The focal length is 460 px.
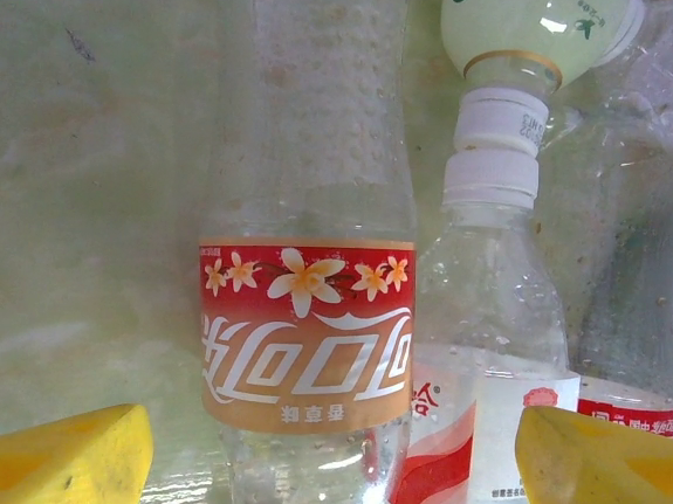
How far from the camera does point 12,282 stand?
0.420 ft

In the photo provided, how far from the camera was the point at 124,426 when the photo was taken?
3.23 inches

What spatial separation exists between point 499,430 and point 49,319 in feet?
0.441

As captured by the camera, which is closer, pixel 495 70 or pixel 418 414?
pixel 418 414

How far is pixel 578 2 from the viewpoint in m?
0.151

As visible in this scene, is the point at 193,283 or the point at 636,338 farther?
the point at 636,338

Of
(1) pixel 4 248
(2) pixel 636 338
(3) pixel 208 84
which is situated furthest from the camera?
(2) pixel 636 338

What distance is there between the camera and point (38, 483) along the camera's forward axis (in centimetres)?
6.0

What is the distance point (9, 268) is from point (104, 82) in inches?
2.43

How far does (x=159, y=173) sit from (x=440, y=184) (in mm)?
112

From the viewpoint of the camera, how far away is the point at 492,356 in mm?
140

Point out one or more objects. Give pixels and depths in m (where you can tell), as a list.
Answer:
- red-label bottle [304, 338]
- pale yellowish bottle [538, 16]: 0.152 m
- white-capped bottle [486, 361]: 0.140 m

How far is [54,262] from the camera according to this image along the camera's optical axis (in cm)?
13.3

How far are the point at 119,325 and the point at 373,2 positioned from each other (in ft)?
0.496

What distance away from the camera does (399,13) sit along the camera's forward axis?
0.186 m

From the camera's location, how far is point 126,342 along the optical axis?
14.1 cm

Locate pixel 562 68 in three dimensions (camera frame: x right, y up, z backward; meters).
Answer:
(0.079, 0.065, -0.162)

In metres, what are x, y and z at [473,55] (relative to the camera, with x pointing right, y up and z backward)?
(0.049, 0.070, -0.165)
